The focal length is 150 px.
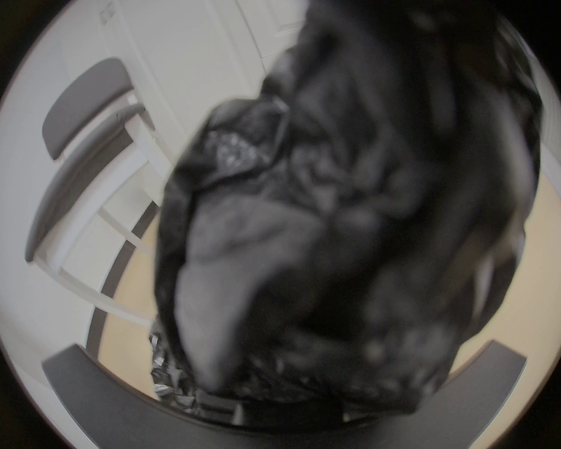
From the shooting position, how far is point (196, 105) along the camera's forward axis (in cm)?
37.0

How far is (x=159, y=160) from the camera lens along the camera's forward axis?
7.31 inches
